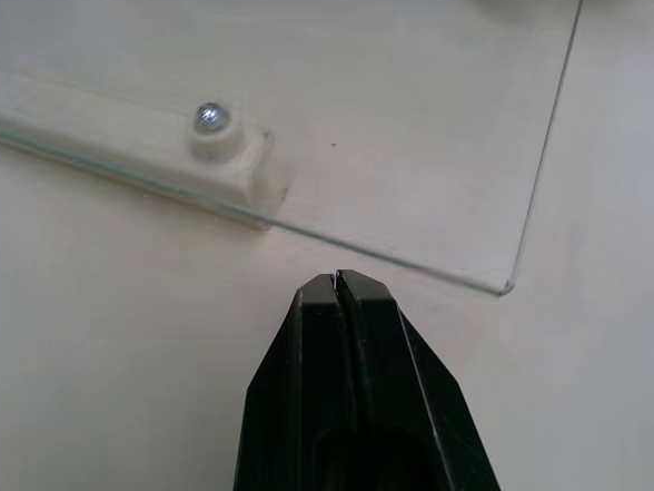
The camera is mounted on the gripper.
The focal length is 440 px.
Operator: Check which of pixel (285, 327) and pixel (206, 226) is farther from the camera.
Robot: Pixel (206, 226) sits farther back.
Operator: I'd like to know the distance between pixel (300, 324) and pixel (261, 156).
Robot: 57 mm or so.
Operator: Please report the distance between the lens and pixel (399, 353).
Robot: Its depth is about 66 mm.
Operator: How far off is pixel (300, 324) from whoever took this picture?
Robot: It's 69 mm away.
